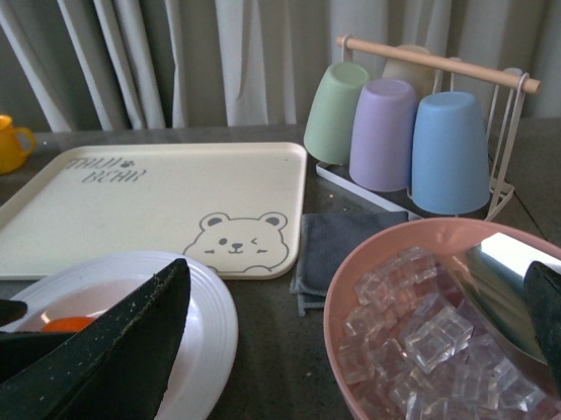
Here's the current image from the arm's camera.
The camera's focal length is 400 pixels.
[request] Measure how far the grey cloth at pixel (329,235) is from the gripper's fingertips.
[reply] roughly 0.335 m
